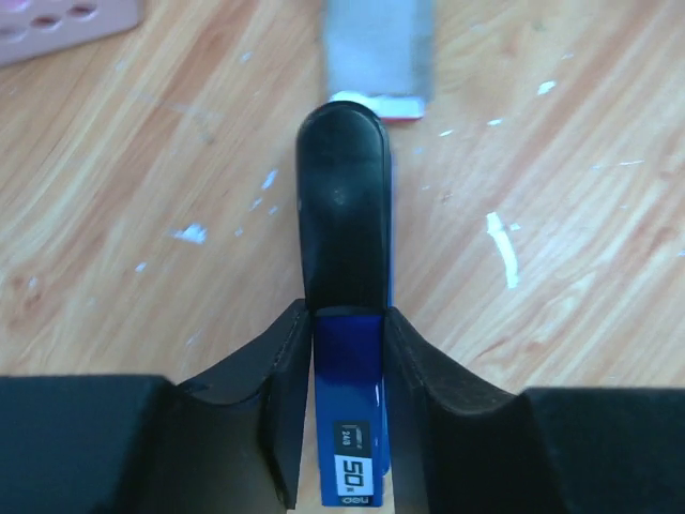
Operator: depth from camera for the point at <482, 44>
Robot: From the viewpoint of this photo, the point at <482, 44> is 17.7 cm away.
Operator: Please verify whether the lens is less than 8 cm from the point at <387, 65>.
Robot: No.
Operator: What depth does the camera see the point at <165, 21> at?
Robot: The point at <165, 21> is at a depth of 18.2 cm.
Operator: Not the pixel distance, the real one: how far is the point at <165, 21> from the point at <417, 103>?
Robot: The direct distance between the point at <165, 21> and the point at <417, 103> works out to 11.7 cm.
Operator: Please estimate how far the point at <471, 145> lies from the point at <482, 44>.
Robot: In the real scene, the point at <471, 145> and the point at <482, 44> are separated by 4.3 cm, point to point.
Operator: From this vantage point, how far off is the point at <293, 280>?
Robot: By my estimate, the point at <293, 280> is 18.6 cm from the camera.
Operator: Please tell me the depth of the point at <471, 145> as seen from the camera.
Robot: The point at <471, 145> sits 18.0 cm from the camera.
